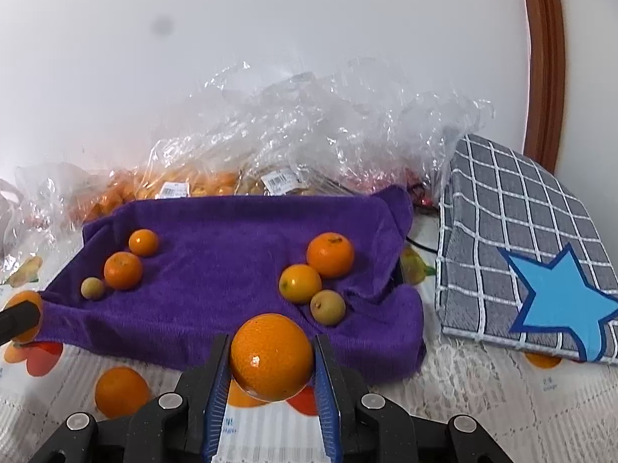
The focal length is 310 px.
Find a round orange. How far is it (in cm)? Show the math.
Position in the image: (269, 351)
Edges: (230, 357), (313, 357)
Size in pixels = 313 - 230 = 83 px
Real size ≈ 2.9 cm
Distance = focal length × real size / size in pixels = 310 × 2.9 / 83 = 10.8 cm
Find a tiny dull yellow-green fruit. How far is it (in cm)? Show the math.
Position in the image: (328, 308)
Edges: (315, 295), (340, 320)
Size in pixels = √((340 - 315)² + (320 - 295)²) = 35 px
Real size ≈ 2.7 cm
Distance = focal length × real size / size in pixels = 310 × 2.7 / 35 = 23.9 cm
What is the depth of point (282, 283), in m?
0.250
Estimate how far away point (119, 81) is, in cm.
43.3
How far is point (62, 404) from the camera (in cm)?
19.0
